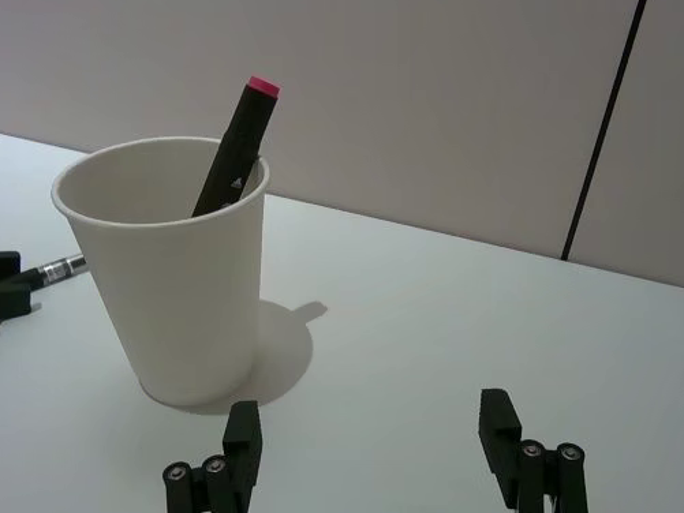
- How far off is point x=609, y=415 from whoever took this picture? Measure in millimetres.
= 293
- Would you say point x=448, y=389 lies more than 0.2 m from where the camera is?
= yes
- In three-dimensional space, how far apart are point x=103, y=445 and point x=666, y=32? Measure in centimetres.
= 38.0
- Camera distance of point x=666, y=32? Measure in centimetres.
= 30.0
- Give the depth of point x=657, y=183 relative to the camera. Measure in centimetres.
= 34.6
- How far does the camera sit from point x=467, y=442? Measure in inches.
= 10.9
